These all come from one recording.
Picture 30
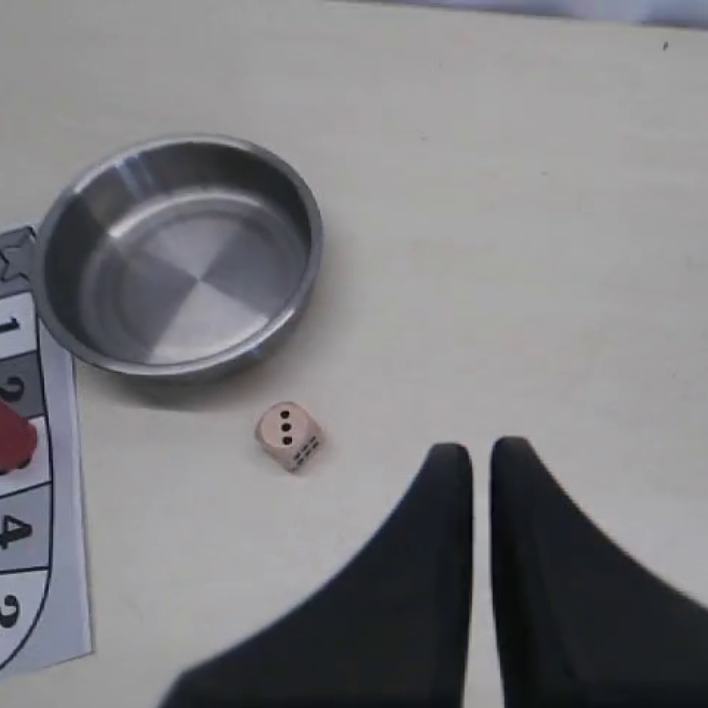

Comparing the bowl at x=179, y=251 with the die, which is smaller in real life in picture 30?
the die
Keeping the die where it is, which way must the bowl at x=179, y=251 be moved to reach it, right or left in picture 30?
right
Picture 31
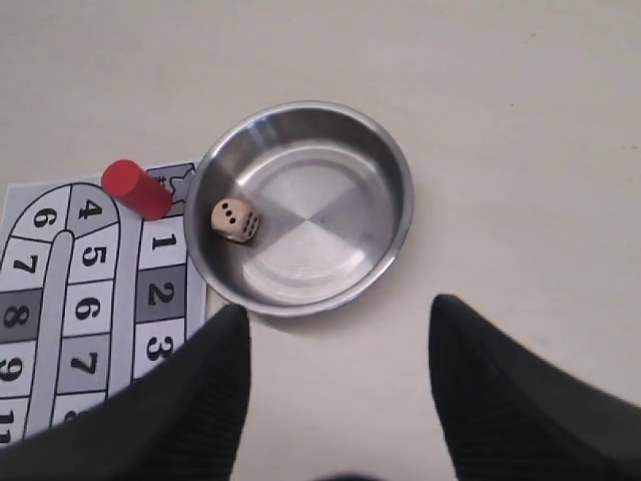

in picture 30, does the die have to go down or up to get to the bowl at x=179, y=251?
up
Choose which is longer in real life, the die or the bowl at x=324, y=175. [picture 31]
the bowl
